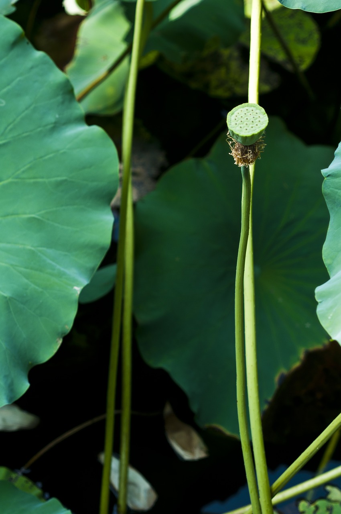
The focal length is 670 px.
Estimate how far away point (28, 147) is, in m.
1.013
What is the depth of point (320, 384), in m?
1.290
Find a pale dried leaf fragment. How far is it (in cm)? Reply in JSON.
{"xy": [134, 487], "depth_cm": 123.4}
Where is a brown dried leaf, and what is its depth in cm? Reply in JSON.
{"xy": [183, 437], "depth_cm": 129.6}
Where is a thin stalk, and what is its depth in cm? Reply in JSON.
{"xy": [61, 439], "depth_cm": 128.3}
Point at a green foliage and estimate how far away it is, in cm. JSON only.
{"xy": [209, 268], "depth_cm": 122.7}
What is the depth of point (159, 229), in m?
1.237
